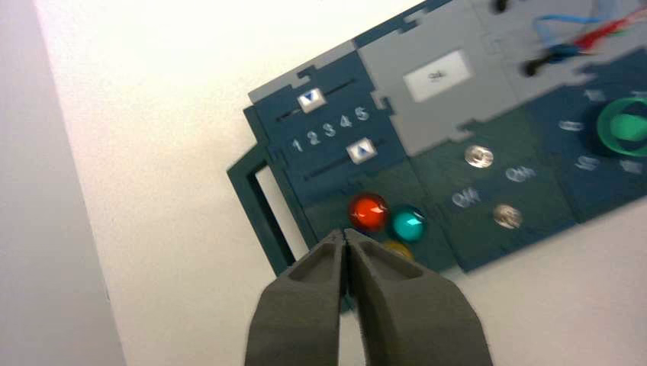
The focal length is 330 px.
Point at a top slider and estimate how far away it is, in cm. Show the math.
Position in the image: (311, 100)
Opposite edges: (300, 105), (322, 94)
Apparent size = sqrt((322 - 300)^2 + (105 - 94)^2) = 25 px
Real size: about 2.0 cm
Distance from the camera = focal length * real size / apparent size = 330 * 2.0 / 25 = 26.4 cm
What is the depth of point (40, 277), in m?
0.35
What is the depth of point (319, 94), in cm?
27.2
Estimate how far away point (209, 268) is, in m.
0.39
